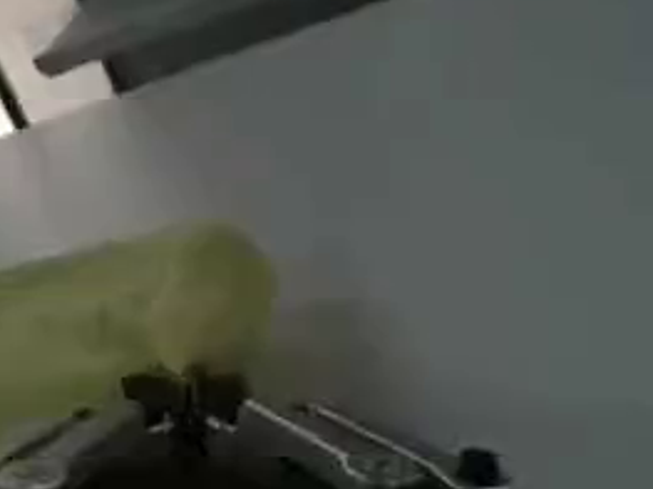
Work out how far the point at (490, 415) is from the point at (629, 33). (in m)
0.262 metres
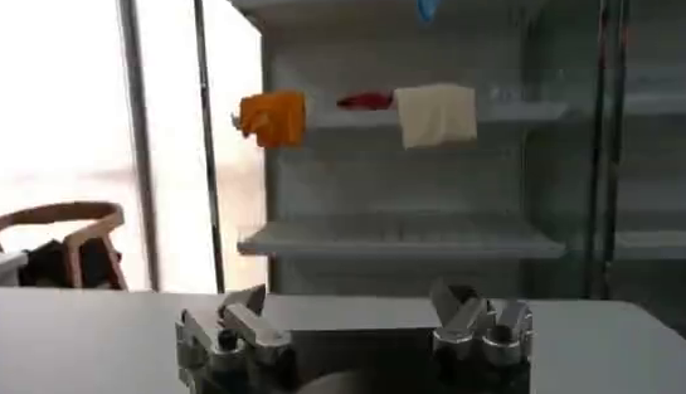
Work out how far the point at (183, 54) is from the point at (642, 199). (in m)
1.861 metres
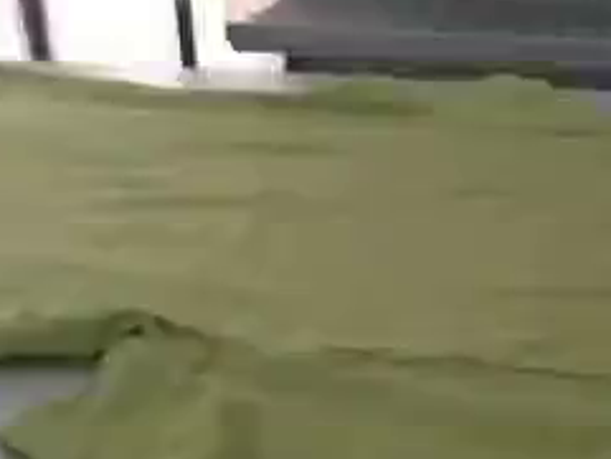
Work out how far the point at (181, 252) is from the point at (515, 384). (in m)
0.163 metres
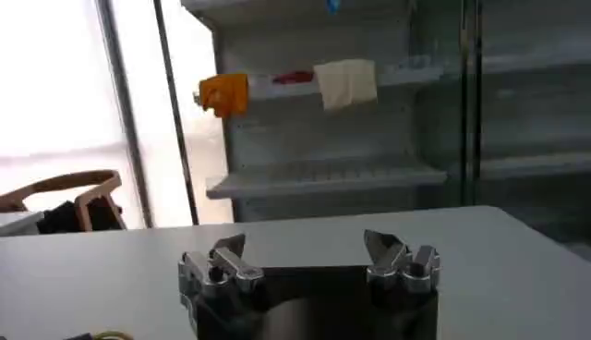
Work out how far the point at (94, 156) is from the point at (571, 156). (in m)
2.494 metres
